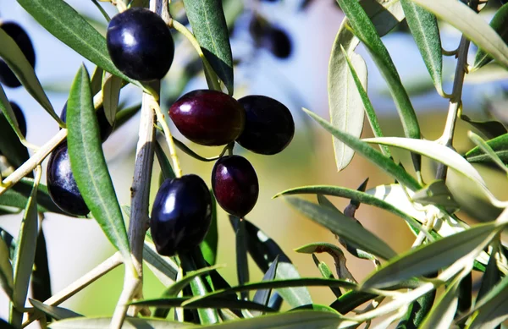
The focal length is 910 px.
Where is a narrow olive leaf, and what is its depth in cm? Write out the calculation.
Location: (92, 164)
Endpoints: (77, 73), (124, 260)
Span in the image = sqrt((124 - 77)**2 + (260 - 73)**2) = 193 px
Physical span ~ 5.0 cm
Depth = focal length * physical span / span in the image = 910 * 5.0 / 193 = 23.6 cm
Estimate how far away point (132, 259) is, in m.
0.231
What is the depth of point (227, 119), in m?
0.257
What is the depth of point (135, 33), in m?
0.241
